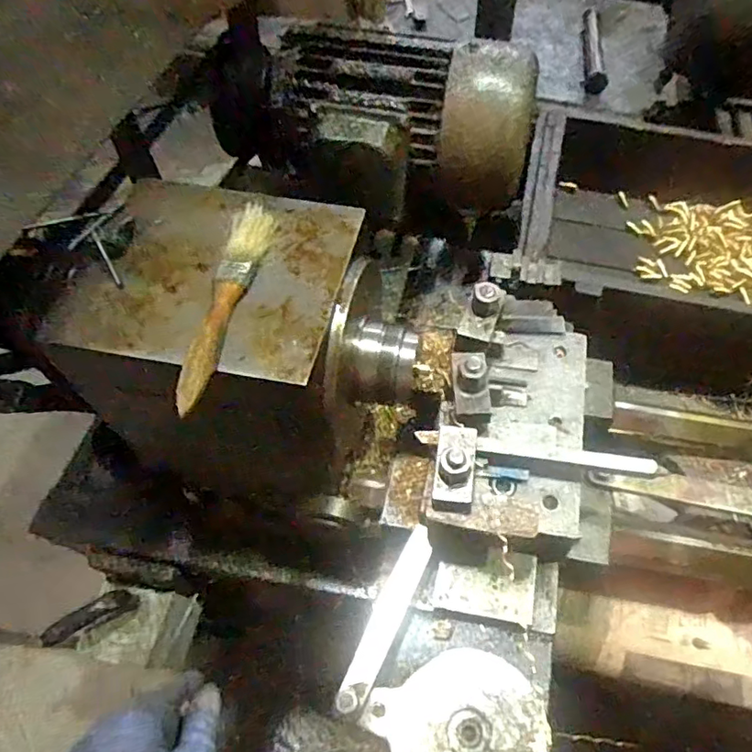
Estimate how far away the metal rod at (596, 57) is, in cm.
82.9
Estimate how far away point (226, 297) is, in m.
0.353
